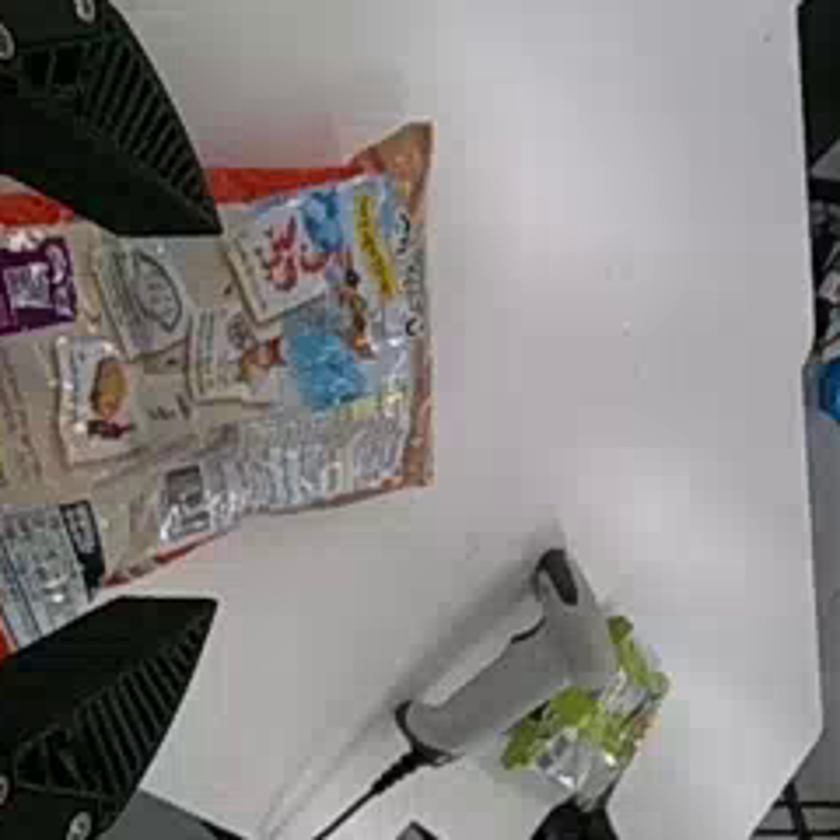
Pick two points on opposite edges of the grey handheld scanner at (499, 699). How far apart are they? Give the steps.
Actual size ≈ 14.2 cm
Edges: (441, 761), (596, 599)
Apparent size = √((596 − 441)² + (761 − 599)²) = 224 px
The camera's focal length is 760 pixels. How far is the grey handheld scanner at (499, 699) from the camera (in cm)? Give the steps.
Distance from the camera = focal length × actual size ÷ apparent size = 760 × 14.2 ÷ 224 = 48.2 cm
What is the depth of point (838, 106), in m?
2.060
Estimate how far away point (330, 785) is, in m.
0.479
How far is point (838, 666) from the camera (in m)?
4.513
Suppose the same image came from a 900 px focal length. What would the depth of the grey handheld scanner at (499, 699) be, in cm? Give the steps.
Distance from the camera = focal length × actual size ÷ apparent size = 900 × 14.2 ÷ 224 = 57.1 cm
